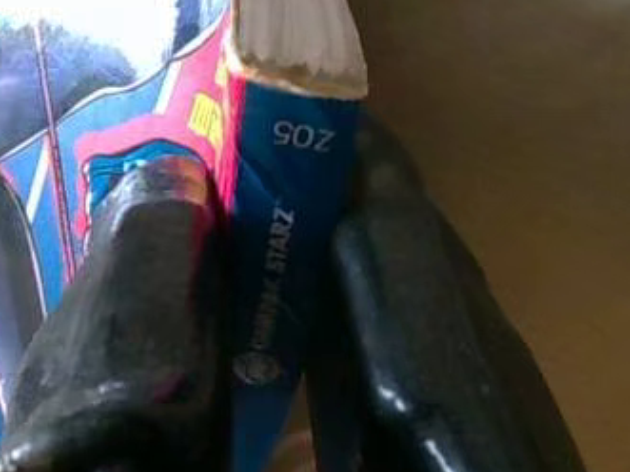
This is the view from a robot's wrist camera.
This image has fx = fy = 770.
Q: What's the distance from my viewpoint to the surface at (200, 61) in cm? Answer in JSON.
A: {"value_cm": 9.7}
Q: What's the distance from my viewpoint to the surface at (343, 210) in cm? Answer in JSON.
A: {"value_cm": 7.0}
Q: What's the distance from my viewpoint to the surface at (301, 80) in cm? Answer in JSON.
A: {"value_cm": 6.6}
